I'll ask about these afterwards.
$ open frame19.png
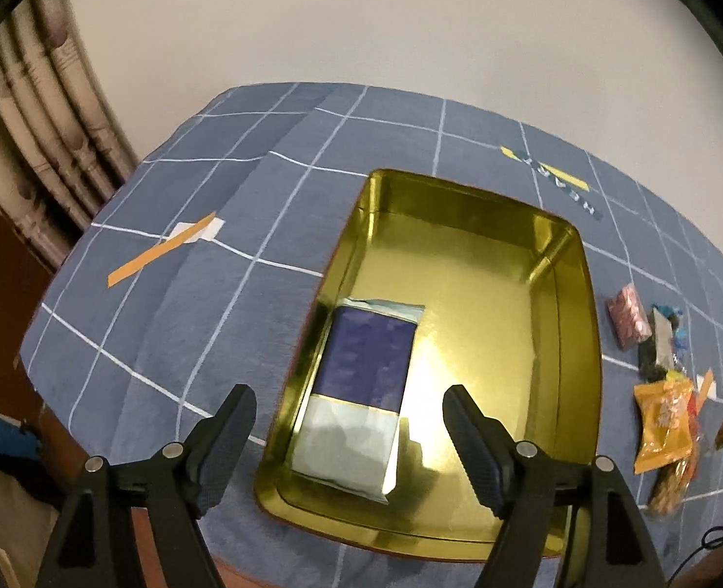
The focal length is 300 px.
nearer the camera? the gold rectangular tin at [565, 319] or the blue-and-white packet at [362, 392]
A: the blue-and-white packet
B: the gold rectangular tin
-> A
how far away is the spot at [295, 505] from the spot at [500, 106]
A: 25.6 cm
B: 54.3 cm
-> B
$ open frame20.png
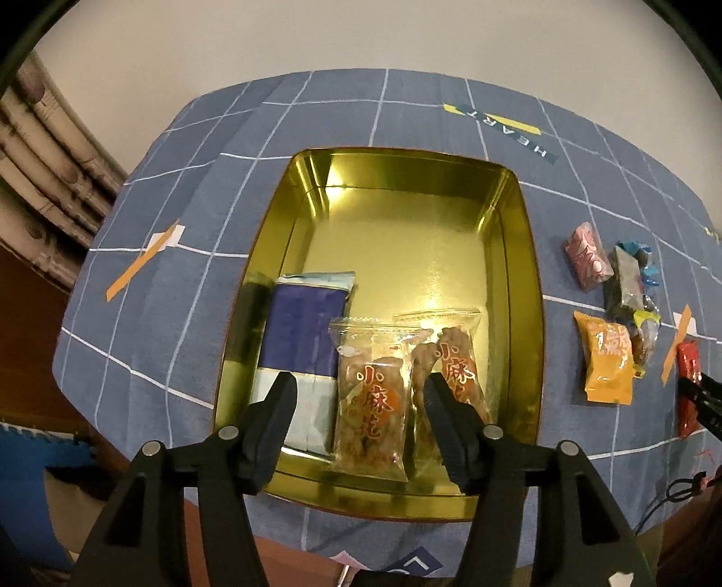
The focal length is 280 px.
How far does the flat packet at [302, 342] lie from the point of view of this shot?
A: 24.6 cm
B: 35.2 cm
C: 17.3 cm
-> C
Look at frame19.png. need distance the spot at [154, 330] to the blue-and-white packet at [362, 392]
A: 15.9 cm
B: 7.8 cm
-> A
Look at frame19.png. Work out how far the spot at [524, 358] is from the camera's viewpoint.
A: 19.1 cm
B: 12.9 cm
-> A
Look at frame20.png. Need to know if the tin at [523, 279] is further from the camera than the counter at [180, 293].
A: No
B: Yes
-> A
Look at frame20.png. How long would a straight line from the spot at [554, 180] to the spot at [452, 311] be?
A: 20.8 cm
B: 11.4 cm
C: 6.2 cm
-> A
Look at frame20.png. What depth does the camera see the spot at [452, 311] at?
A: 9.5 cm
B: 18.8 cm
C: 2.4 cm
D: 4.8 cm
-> B
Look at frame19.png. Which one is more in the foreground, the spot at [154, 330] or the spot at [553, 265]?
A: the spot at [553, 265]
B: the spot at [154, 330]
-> B
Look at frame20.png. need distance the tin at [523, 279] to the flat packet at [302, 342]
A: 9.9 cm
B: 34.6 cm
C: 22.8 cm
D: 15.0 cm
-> D
